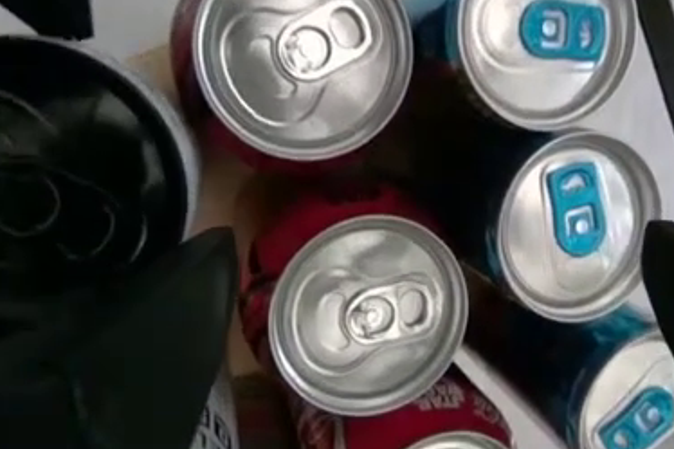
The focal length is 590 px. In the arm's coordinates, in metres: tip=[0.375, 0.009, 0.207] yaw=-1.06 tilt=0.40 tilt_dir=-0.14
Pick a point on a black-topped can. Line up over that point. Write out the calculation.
Black-topped can: at (8, 190)
Going straight down, the gripper lands at: (379, 224)
Error right in the picture: about -0.074 m
Error up in the picture: about 0.013 m
Picture right, in the arm's axes = (cos(yaw), sin(yaw)) = (cos(-1.06), sin(-1.06)) = (0.489, -0.872)
Picture up, in the arm's axes = (-sin(yaw), cos(yaw)) = (0.872, 0.489)
Move = error right * picture right + error up * picture up = -0.074 * (0.489, -0.872) + 0.013 * (0.872, 0.489) = (-0.025, 0.071) m
Target = tip + move = (0.375, 0.009) + (-0.025, 0.071) = (0.350, 0.080) m
Distance to move = sqrt((-0.025)^2 + 0.071^2) = 0.075 m
Lined up already (within 0.02 m)? 0.075 >= 0.02, so no
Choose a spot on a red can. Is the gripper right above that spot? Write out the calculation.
Red can: at (366, 311)
Going straight down, the gripper lands at: (379, 224)
Error right in the picture: about -0.003 m
Error up in the picture: about -0.024 m
Picture right, in the arm's axes = (cos(yaw), sin(yaw)) = (cos(-1.06), sin(-1.06)) = (0.489, -0.872)
Picture up, in the arm's axes = (-sin(yaw), cos(yaw)) = (0.872, 0.489)
Move = error right * picture right + error up * picture up = -0.003 * (0.489, -0.872) + (-0.024) * (0.872, 0.489) = (-0.022, -0.009) m
Target = tip + move = (0.375, 0.009) + (-0.022, -0.009) = (0.353, 0.000) m
Distance to move = sqrt((-0.022)^2 + (-0.009)^2) = 0.024 m
Lined up (within 0.02 m)? 0.024 >= 0.02, so no
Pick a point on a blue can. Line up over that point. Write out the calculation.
Blue can: at (573, 208)
Going straight down, the gripper lands at: (379, 224)
Error right in the picture: about 0.051 m
Error up in the picture: about 0.003 m
Picture right, in the arm's axes = (cos(yaw), sin(yaw)) = (cos(-1.06), sin(-1.06)) = (0.489, -0.872)
Picture up, in the arm's axes = (-sin(yaw), cos(yaw)) = (0.872, 0.489)
Move = error right * picture right + error up * picture up = 0.051 * (0.489, -0.872) + 0.003 * (0.872, 0.489) = (0.028, -0.043) m
Target = tip + move = (0.375, 0.009) + (0.028, -0.043) = (0.403, -0.034) m
Distance to move = sqrt(0.028^2 + (-0.043)^2) = 0.051 m
Lined up already (within 0.02 m)? 0.051 >= 0.02, so no
